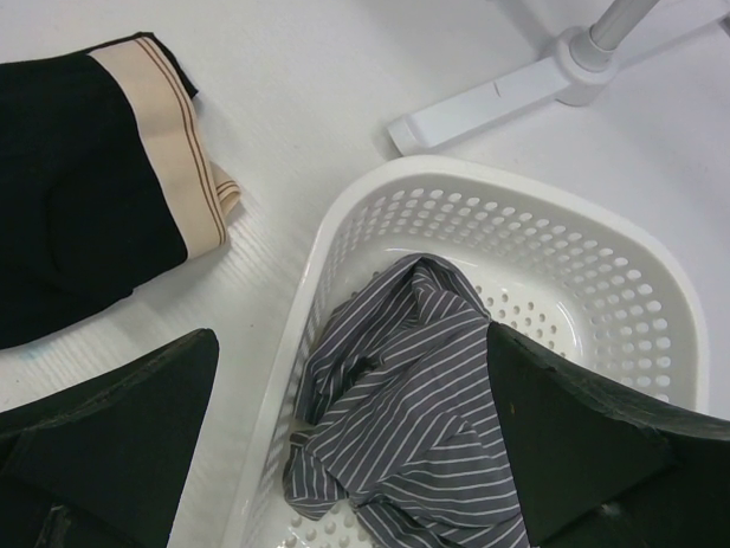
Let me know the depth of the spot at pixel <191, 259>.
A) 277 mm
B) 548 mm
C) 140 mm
A
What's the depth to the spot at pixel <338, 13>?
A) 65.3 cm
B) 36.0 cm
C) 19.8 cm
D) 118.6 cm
B
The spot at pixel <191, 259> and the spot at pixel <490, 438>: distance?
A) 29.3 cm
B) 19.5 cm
B
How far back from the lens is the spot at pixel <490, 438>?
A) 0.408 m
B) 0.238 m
B
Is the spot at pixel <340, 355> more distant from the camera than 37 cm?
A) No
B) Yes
A
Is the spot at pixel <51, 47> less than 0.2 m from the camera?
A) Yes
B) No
B
